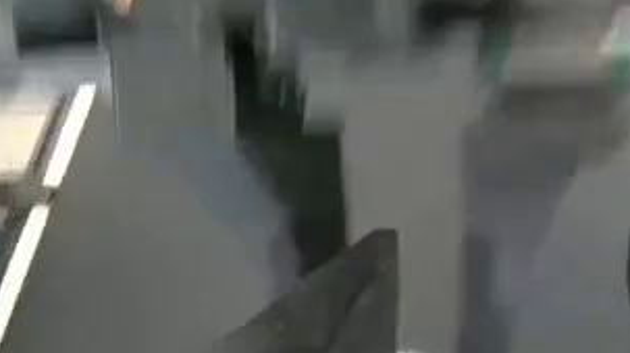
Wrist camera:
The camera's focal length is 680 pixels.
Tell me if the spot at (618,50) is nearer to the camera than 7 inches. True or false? true
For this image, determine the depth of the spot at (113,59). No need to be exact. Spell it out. five inches
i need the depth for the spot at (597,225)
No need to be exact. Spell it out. fourteen inches
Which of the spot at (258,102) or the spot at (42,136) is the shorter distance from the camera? the spot at (258,102)
